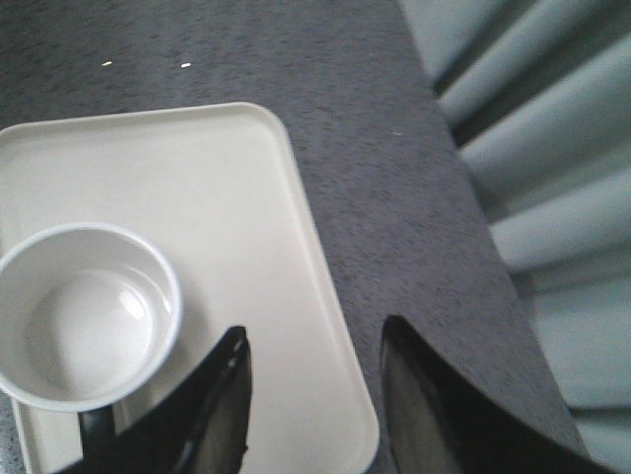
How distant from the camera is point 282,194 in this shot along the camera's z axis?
0.40 meters

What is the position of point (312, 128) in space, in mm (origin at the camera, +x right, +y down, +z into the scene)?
(0, -87, 436)

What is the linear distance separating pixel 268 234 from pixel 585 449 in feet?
1.11

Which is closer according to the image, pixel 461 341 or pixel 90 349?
pixel 90 349

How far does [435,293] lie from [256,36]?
0.28 metres

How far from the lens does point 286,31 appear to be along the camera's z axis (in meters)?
0.46

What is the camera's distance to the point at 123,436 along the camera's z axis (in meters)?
0.07

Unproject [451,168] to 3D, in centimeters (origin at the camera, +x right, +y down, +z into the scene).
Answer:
(13.6, -5.6, 47.8)

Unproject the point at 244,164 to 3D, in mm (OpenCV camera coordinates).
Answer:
(-56, -50, 399)

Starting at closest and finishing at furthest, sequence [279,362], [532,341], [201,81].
1. [279,362]
2. [201,81]
3. [532,341]

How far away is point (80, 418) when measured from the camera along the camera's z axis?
264mm

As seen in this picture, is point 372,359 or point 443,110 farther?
point 443,110

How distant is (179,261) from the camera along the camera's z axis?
0.36 meters

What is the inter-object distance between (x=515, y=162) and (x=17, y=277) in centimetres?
42.2

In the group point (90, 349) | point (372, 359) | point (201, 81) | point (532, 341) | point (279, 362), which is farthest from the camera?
point (532, 341)

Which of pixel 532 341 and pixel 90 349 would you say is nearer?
pixel 90 349

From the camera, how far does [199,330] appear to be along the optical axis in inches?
13.62

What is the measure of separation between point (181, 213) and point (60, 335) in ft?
0.38

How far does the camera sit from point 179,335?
340 mm

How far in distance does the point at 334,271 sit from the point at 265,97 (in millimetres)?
165

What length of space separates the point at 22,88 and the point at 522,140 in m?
0.41

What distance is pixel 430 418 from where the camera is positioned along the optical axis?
78mm

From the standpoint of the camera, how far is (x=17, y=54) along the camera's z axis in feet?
1.20
